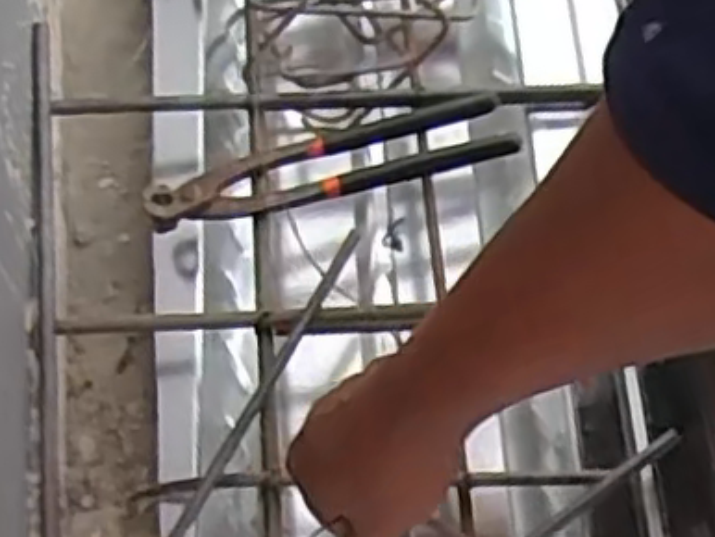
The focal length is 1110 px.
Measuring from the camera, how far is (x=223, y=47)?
807 millimetres

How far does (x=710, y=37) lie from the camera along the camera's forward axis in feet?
0.977

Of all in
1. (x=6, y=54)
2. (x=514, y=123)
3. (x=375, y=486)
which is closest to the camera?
(x=375, y=486)

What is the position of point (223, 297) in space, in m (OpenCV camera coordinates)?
(-0.088, 0.018, 0.730)

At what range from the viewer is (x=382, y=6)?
0.707m

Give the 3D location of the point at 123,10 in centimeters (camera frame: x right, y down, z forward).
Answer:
(-18.0, -19.8, 83.3)

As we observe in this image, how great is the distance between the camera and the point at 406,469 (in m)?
0.456

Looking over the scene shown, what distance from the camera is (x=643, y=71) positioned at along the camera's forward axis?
1.058 feet

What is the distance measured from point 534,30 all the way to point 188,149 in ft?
0.882

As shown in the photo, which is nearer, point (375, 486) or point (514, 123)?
point (375, 486)

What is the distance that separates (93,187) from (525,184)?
31.9cm

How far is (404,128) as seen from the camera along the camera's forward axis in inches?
26.88

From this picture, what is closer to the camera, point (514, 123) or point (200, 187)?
point (200, 187)

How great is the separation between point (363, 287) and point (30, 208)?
0.280 metres

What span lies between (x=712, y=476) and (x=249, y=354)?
0.287 m

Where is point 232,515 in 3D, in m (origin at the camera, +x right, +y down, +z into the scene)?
(-0.075, 0.147, 0.678)

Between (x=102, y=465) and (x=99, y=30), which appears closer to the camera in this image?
(x=102, y=465)

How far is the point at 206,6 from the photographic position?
31.65 inches

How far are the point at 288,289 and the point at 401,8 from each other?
0.758 ft

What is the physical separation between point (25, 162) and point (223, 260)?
0.526ft

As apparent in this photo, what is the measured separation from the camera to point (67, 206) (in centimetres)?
75.3

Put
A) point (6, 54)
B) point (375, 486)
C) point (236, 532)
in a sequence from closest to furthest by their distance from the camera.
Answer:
point (375, 486) → point (6, 54) → point (236, 532)

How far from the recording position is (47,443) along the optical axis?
2.007 ft
